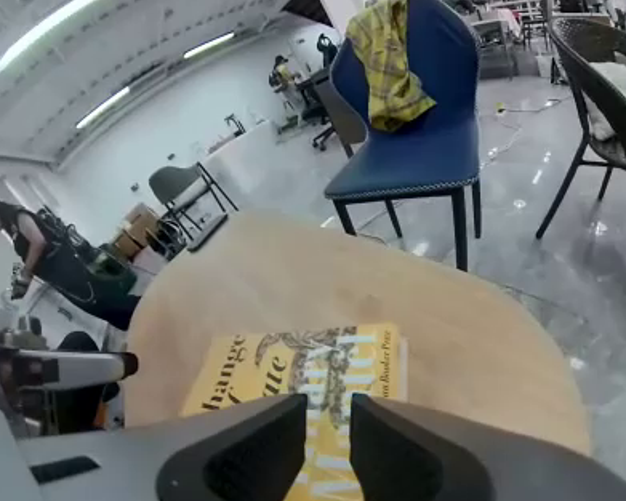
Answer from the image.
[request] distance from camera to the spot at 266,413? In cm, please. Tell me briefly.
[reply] That's 7.4 centimeters.
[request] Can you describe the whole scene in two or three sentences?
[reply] A gripper reaches over a light-coloured tabletop where a yellow book is lying. Beyond the table are several chairs, one of them draped with a checked cloth, on a shiny grey floor. The room has white walls and long ceiling lights, and a person in dark clothes is at the left.
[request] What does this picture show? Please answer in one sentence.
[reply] A dark two-fingered gripper is held over a yellow book on a light wooden table, with chairs and a large bright room behind it.
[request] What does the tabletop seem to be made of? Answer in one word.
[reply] Wood
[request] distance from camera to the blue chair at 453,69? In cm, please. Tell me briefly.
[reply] I'd estimate 52.7 centimeters.
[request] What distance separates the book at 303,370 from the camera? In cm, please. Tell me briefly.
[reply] Maybe 19.9 centimeters.
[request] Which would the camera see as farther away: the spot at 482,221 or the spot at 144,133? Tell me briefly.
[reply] The spot at 144,133 lies farther out.
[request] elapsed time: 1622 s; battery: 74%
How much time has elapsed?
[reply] 1622 s
